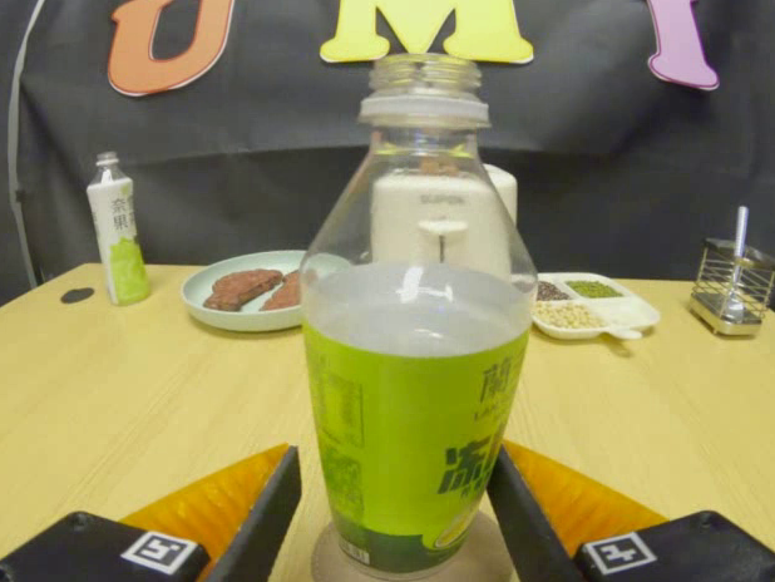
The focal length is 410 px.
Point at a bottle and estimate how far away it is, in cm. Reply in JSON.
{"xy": [419, 279], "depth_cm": 8.9}
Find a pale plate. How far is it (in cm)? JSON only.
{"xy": [246, 319], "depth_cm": 36.1}
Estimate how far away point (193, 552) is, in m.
0.063
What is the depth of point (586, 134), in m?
0.522
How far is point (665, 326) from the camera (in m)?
0.401
